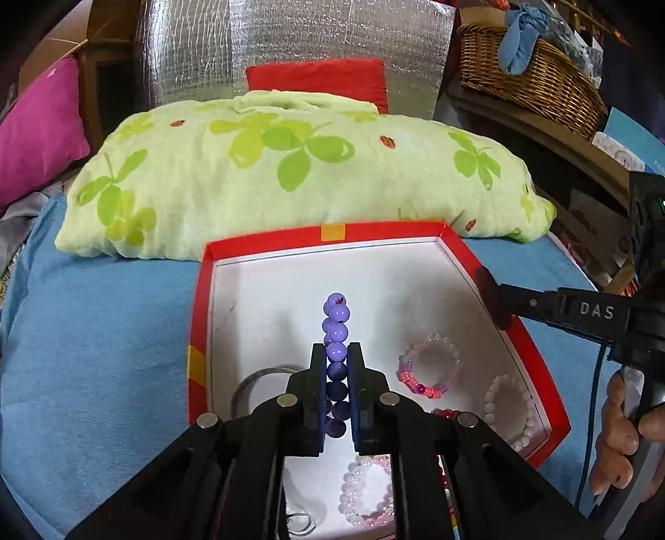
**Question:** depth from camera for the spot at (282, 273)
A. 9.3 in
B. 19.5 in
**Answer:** A. 9.3 in

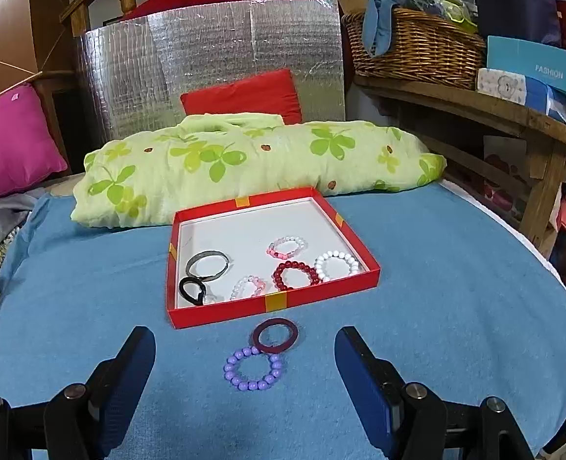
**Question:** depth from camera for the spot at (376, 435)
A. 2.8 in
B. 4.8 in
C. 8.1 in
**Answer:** A. 2.8 in

